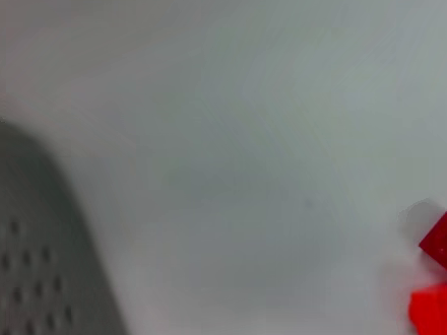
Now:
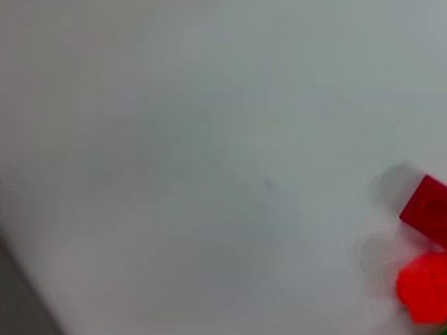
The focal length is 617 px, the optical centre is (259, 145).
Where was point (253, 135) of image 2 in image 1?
[299, 159]
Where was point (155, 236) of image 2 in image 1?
[206, 235]
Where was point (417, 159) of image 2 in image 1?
[440, 198]
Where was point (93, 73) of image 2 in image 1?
[174, 93]
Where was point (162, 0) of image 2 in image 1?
[238, 39]
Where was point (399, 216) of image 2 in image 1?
[419, 245]
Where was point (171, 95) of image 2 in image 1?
[235, 118]
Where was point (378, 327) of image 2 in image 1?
out of view
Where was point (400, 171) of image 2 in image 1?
[425, 206]
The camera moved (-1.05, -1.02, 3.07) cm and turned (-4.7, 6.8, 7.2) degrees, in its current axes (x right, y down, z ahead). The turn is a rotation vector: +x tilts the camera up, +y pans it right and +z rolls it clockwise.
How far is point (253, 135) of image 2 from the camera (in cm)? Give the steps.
In image 1: (299, 159)
Lens distortion: small
With the camera's turn undone = (299, 159) rotated by (4.7, -6.8, -7.2) degrees = (224, 108)
Disparity in x = 224 - 253 = -29 px
Pixels from centre = 224 - 259 = -35 px
Depth = (focal length · move right - pixels from centre · move ahead) / disparity = (617 · (-1.05) - (-35) · 3.07) / (-29) = (-647.85 - (-107.45)) / (-29) = -540.4 / (-29) = 18.6 cm
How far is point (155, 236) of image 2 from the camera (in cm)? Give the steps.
In image 1: (206, 235)
Lens distortion: small
With the camera's turn undone = (206, 235) rotated by (4.7, -6.8, -7.2) degrees = (141, 196)
Disparity in y = 196 - 236 = -40 px
Pixels from centre = 196 - 145 = 51 px
Depth = (focal length · move down - pixels from centre · move ahead) / disparity = (617 · (-1.02) - 51 · 3.07) / (-40) = (-629.34 - 156.57) / (-40) = -785.91 / (-40) = 19.6 cm
